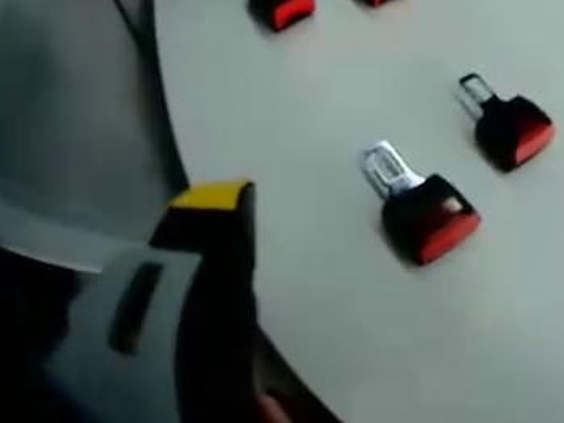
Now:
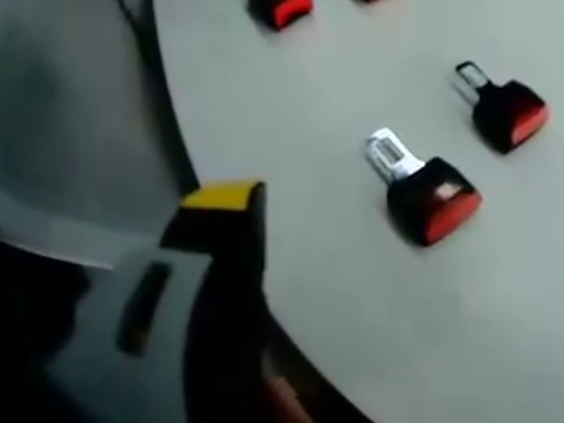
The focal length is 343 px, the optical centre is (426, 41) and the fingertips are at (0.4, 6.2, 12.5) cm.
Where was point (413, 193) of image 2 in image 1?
[411, 209]
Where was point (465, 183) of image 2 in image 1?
[465, 203]
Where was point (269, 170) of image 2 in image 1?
[262, 175]
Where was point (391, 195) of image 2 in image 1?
[387, 211]
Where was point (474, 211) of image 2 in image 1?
[472, 231]
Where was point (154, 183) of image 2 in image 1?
[145, 186]
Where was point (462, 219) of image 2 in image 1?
[460, 239]
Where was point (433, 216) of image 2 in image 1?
[430, 235]
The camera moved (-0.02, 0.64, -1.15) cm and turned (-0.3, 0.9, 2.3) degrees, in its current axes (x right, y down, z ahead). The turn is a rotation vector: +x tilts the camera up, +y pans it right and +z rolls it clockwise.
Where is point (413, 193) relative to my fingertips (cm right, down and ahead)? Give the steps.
In image 1: (411, 209)
Lens distortion: too large to triangulate
Depth by eye ≈ 20.6 cm
Right of the camera ≈ -0.8 cm
Down from the camera ≈ 9.8 cm
Offset = (right, down, depth) − fingertips = (-0.8, 9.8, 20.6) − (0.4, 6.2, 12.5) = (-1.2, 3.6, 8.1) cm
Between the fingers? no
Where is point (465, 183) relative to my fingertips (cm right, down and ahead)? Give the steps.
In image 1: (465, 203)
Lens distortion: too large to triangulate
Depth by eye ≈ 21.3 cm
Right of the camera ≈ 2.6 cm
Down from the camera ≈ 9.5 cm
Offset = (right, down, depth) − fingertips = (2.6, 9.5, 21.3) − (0.4, 6.2, 12.5) = (2.2, 3.3, 8.8) cm
Between the fingers? no
